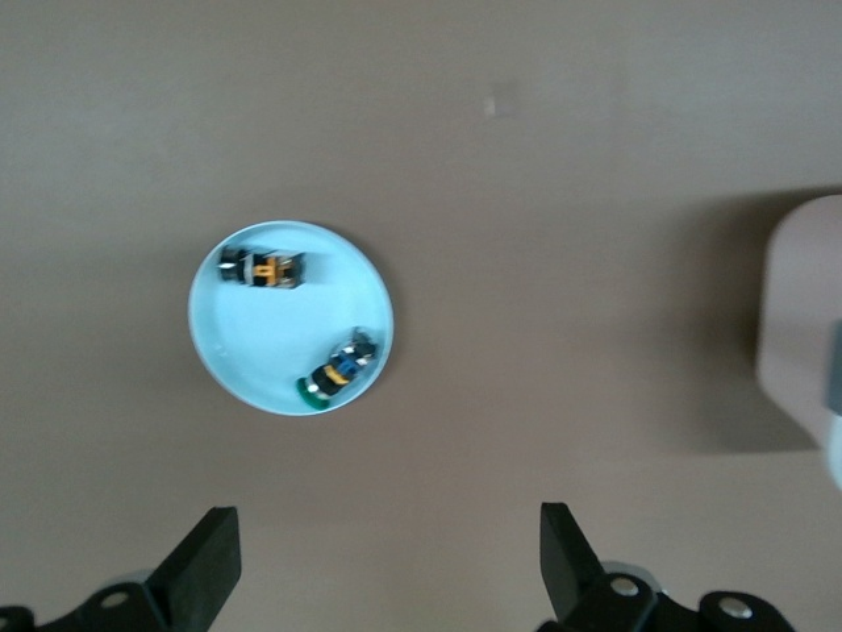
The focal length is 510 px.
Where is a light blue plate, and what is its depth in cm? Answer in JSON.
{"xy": [261, 339], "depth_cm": 48.3}
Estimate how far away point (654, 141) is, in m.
0.429
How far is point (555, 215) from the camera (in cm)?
44.8
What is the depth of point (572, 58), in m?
0.412
